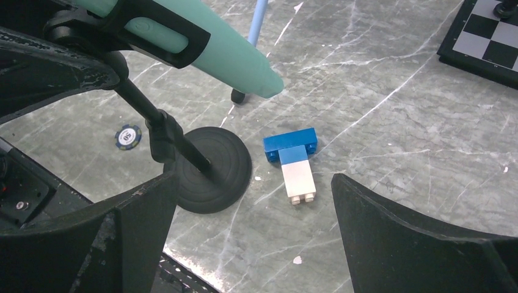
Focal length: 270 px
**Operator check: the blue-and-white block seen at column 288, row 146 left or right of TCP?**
right

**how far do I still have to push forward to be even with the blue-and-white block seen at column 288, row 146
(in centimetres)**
12.0

